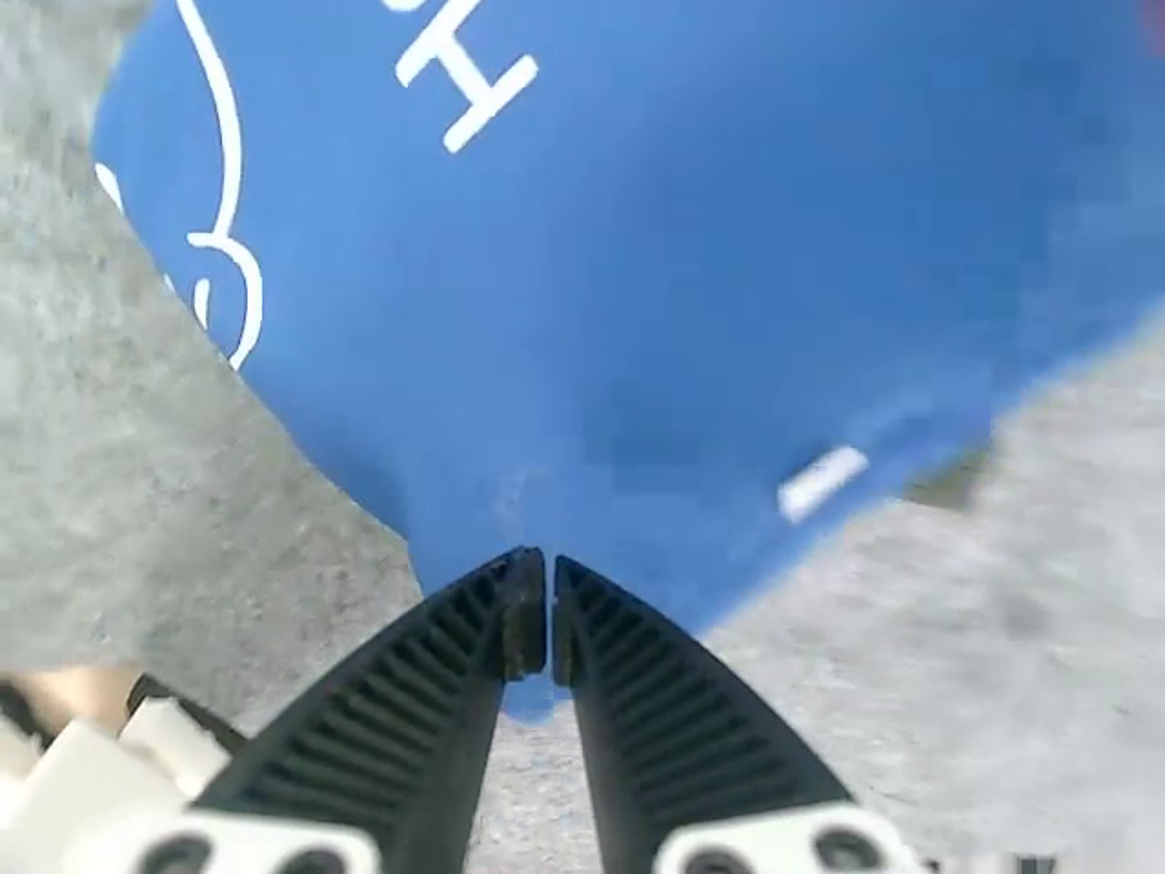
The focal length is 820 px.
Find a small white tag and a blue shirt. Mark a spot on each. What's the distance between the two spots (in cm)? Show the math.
Small white tag: pixel (823, 477), depth ≈ 14.1 cm
Blue shirt: pixel (638, 239), depth ≈ 13.6 cm
Gap across the image ≈ 5.1 cm
Depth gap = 14.1 - 13.6 = 0.5 cm
Distance = √(gap across the image² + depth gap²) = √(5.1² + 0.5²) = 5.1 cm
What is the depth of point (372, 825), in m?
0.08
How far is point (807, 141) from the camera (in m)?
0.13
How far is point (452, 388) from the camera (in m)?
0.15
